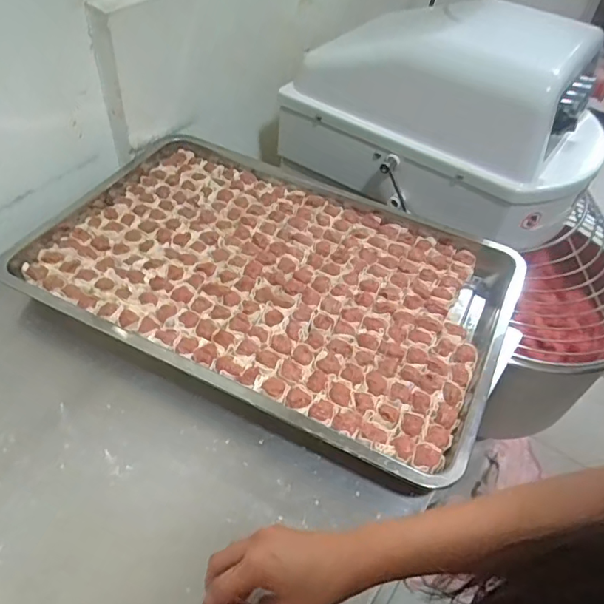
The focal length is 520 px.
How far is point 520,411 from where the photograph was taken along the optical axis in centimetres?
106.8

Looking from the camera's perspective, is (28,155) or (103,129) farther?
(103,129)

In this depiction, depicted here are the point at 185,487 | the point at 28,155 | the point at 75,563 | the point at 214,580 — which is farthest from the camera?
the point at 28,155

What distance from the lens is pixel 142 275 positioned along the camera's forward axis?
646 millimetres

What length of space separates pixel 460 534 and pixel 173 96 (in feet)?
2.469

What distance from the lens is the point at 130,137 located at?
2.584 feet

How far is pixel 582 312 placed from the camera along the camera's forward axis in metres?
0.871

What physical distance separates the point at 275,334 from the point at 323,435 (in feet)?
0.490

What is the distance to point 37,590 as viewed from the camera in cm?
42.8

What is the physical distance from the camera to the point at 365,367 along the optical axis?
1.905 feet

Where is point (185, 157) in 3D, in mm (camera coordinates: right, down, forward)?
(-185, -229, 821)

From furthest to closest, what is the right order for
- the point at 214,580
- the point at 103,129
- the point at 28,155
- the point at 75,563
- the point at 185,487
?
the point at 103,129
the point at 28,155
the point at 185,487
the point at 75,563
the point at 214,580

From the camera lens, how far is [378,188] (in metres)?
0.871

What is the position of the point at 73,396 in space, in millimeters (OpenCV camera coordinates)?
(-249, 103, 556)

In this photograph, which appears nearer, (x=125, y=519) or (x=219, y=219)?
(x=125, y=519)

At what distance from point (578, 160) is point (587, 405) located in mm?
920

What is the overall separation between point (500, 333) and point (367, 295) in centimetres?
17.0

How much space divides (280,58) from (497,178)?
21.02 inches

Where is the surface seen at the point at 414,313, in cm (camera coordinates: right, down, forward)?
(13.8, 1.5, 63.5)

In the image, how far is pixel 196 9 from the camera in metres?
0.792

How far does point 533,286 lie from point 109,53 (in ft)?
2.381

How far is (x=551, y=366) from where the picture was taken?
87.1 cm

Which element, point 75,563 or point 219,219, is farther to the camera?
point 219,219
